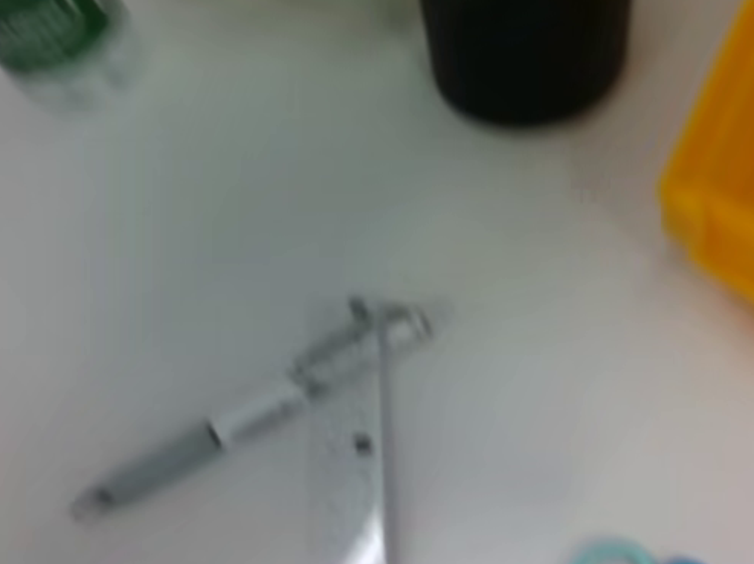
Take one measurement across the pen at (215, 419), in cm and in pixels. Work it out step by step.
Real span ≈ 13.6 cm
Edges: (74, 500), (413, 307)
Apparent span = sqrt((413 - 74)^2 + (500 - 307)^2) = 390 px
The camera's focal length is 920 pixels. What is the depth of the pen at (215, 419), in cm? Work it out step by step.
Depth = focal length * real span / apparent span = 920 * 13.6 / 390 = 32.1 cm
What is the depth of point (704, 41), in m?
0.37
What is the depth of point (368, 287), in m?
0.34
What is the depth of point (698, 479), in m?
0.29
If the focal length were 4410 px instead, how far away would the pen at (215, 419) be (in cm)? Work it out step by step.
Depth = focal length * real span / apparent span = 4410 * 13.6 / 390 = 153.8 cm
